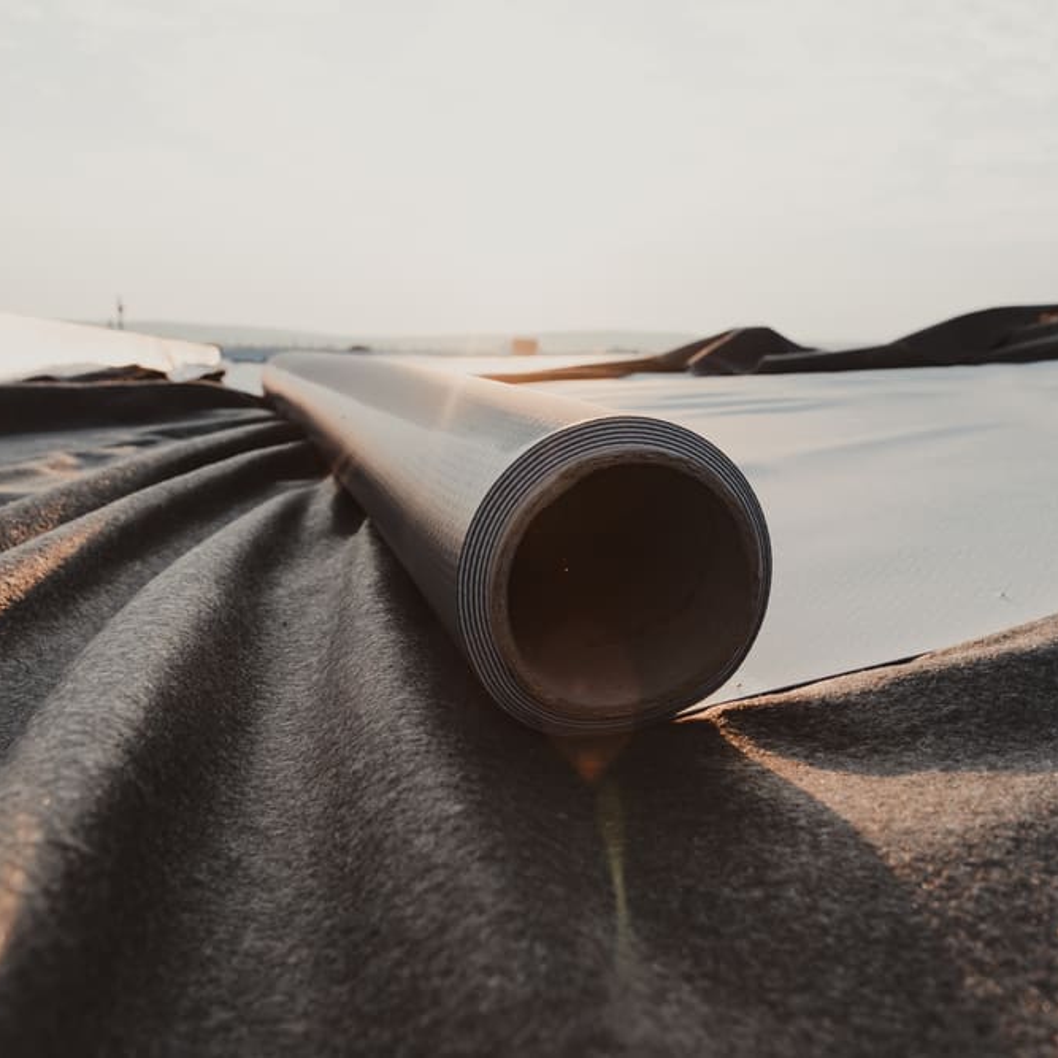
Could a parallel gripper set to 200 mm close around the roll end opening at pixel <632, 590>? Yes or no? Answer: yes
